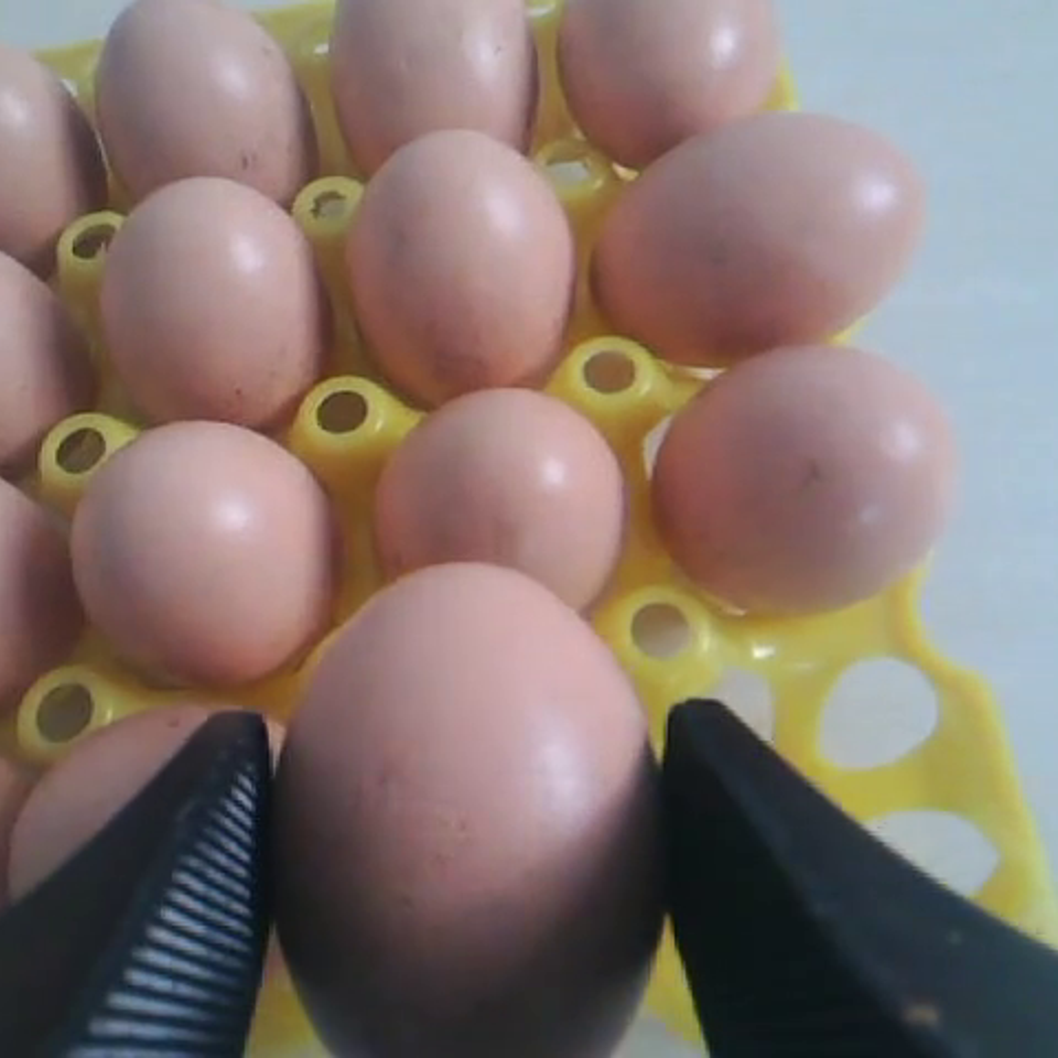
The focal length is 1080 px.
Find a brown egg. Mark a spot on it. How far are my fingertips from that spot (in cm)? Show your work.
Where the fingertips would meet: pixel (464, 792), depth ≈ 12.0 cm
Brown egg: pixel (466, 796), depth ≈ 9.3 cm
Forward = object depth - fingertip depth = 9.3 - 12.0 = -2.7 cm
Right of the fingertips ≈ 0.0 cm
Down from the fingertips ≈ -0.7 cm
Distance = √(forward² + right² + down²) = √((-2.7)² + 0.0² + (-0.7)²) = 2.8 cm
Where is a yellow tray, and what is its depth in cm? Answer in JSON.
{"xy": [355, 422], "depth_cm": 19.1}
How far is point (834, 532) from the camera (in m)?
0.154
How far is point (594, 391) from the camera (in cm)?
18.9
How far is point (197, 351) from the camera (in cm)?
18.4
